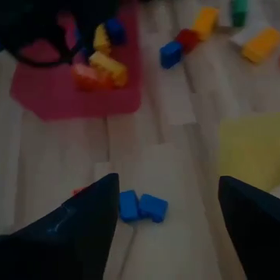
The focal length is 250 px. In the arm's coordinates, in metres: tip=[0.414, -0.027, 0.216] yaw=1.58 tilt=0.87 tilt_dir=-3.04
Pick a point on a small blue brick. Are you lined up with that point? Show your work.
Small blue brick: pixel (142, 206)
Where the gripper would land if lowered vertically: (176, 245)
Offset right in the image ≈ -0.039 m
Offset up in the image ≈ 0.038 m
Image right, in the arm's axes = (cos(yaw), sin(yaw)) = (cos(1.58), sin(1.58)) = (-0.009, 1.000)
Image up, in the arm's axes = (-sin(yaw), cos(yaw)) = (-1.000, -0.009)
Move = offset right · image right + offset up · image up = -0.039 · (-0.009, 1.000) + 0.038 · (-1.000, -0.009) = (-0.038, -0.039) m
New position = tip + move = (0.414, -0.027) + (-0.038, -0.039) = (0.376, -0.066) m
Length of the move = √((-0.038)² + (-0.039)²) = 0.054 m
Lined up (within 0.02 m)? 0.054 ≥ 0.02, so no
